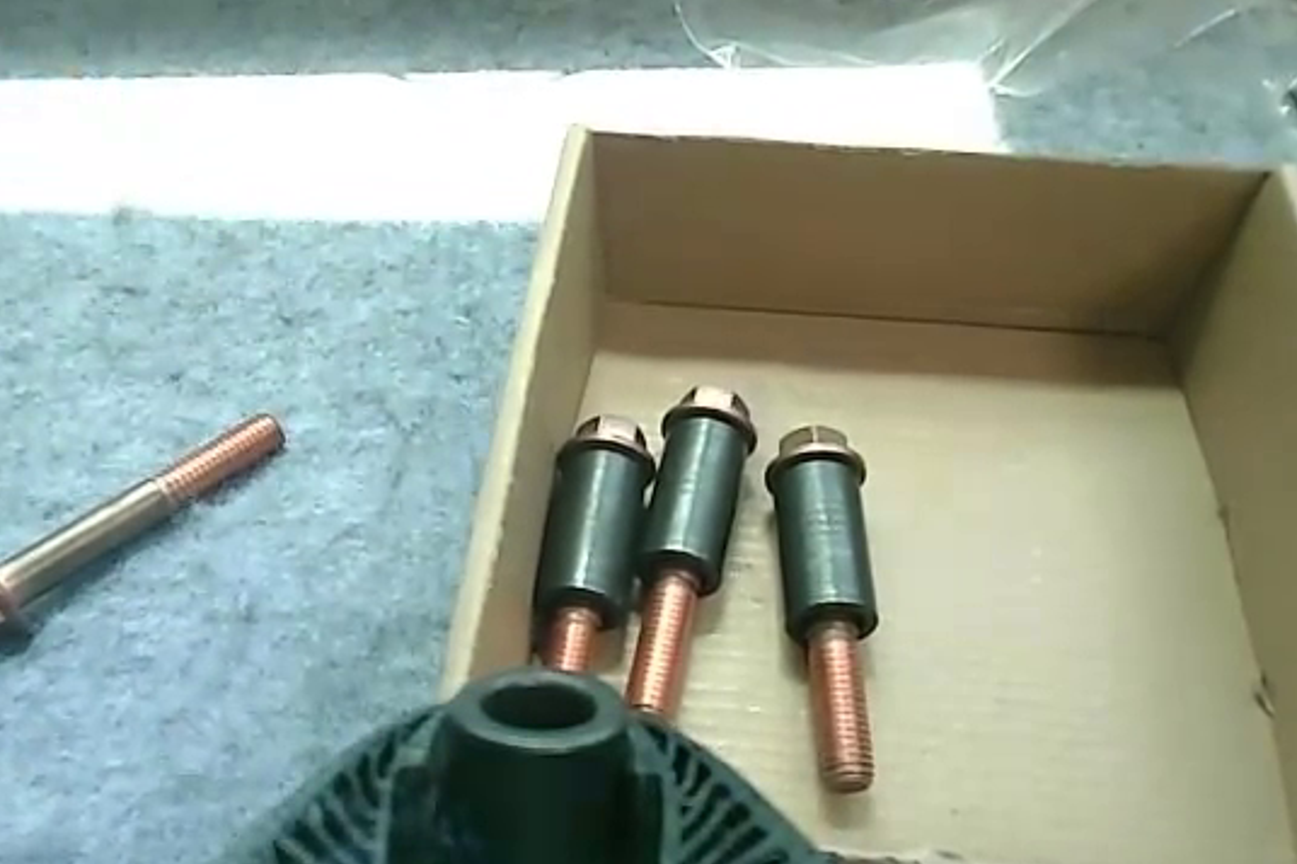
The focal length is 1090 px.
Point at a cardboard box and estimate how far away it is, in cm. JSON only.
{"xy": [906, 240], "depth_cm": 24.9}
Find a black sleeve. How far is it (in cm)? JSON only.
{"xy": [523, 857], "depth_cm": 11.5}
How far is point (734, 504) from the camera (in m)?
0.23
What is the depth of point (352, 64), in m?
0.34
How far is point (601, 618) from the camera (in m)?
0.21
